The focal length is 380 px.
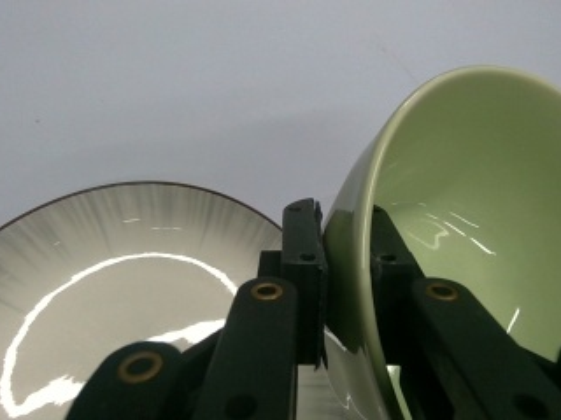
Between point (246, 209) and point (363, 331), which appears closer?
point (363, 331)

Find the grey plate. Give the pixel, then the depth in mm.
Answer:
(88, 289), 187 mm

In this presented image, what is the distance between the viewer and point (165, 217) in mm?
198

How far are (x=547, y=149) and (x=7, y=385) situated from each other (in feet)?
0.727

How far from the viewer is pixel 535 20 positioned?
39.9 cm

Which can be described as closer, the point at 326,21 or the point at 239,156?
the point at 239,156

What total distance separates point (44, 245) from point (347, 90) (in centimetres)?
22.6

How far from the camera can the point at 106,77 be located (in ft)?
0.830

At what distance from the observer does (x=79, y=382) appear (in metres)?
0.171

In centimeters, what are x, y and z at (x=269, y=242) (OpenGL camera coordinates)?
(-0.6, -1.7, -19.8)

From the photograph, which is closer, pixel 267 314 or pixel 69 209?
pixel 267 314

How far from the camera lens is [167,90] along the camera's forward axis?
258 millimetres

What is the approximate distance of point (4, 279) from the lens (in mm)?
170

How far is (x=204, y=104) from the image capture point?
0.258 meters

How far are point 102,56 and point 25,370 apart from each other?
198 mm

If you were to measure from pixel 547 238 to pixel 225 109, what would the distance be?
0.201m

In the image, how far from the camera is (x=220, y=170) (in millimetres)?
236

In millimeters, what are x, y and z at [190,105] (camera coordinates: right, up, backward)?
(-60, 70, -256)
